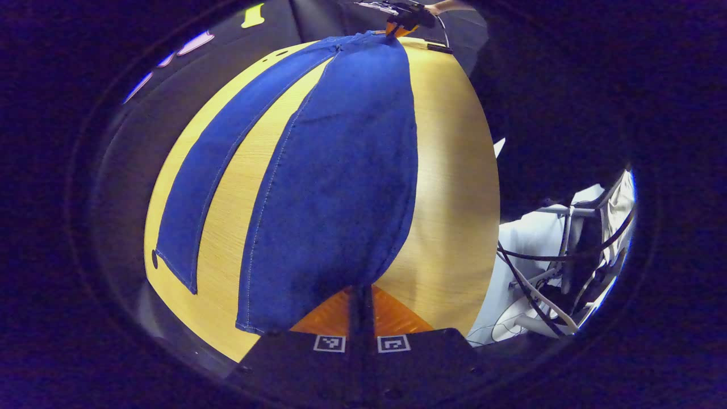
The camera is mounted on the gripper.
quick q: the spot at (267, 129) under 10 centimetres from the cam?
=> no
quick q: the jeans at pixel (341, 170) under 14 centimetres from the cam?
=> no
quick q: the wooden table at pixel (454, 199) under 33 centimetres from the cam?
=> yes
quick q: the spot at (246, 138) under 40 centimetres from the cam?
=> yes
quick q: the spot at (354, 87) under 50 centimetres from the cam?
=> yes
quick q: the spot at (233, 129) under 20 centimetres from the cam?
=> no
